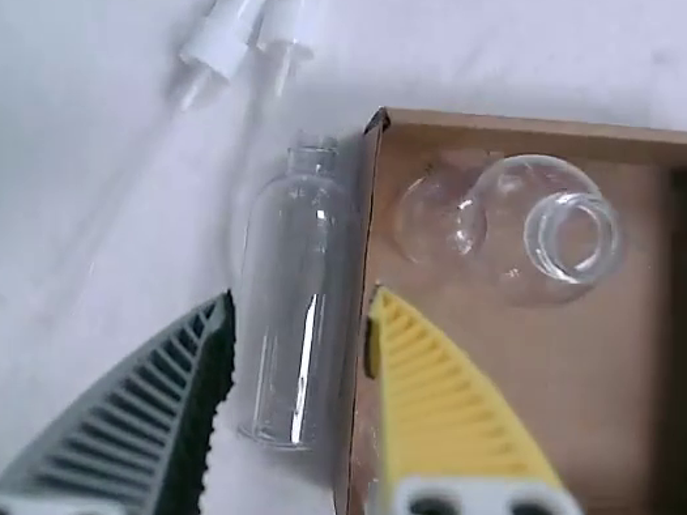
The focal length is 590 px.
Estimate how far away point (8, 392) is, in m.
0.245
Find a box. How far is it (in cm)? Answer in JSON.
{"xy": [601, 390], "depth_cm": 25.5}
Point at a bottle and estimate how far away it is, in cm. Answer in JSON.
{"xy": [295, 279], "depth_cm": 25.2}
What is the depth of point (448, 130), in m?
0.223
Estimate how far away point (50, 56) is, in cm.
25.2
